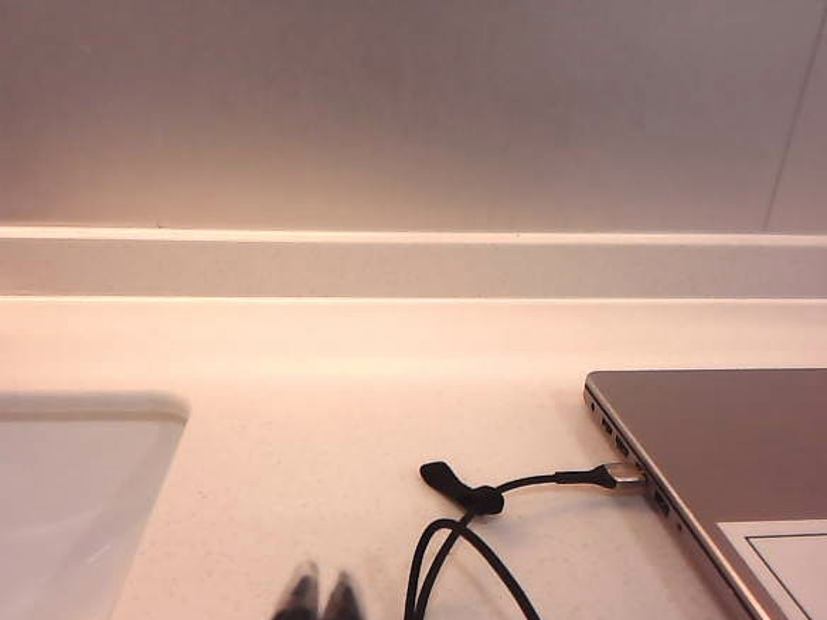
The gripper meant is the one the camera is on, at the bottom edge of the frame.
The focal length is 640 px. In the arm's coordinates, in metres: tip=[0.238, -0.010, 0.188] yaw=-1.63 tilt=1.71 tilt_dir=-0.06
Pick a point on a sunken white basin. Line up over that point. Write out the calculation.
Sunken white basin: at (41, 481)
Where the gripper would land: below the picture
Offset right in the picture ≈ -0.155 m
Offset up in the picture ≈ 0.188 m
Picture right, in the arm's axes = (cos(yaw), sin(yaw)) = (cos(-1.63), sin(-1.63)) = (-0.059, -0.998)
Picture up, in the arm's axes = (-sin(yaw), cos(yaw)) = (0.998, -0.059)
Move = offset right * picture right + offset up * picture up = -0.155 * (-0.059, -0.998) + 0.188 * (0.998, -0.059) = (0.197, 0.144) m
New position = tip + move = (0.238, -0.010) + (0.197, 0.144) = (0.435, 0.134) m
Distance to move = sqrt(0.197^2 + 0.144^2) = 0.244 m
Lined up before the move (within 0.02 m)? 0.244 >= 0.02, so no
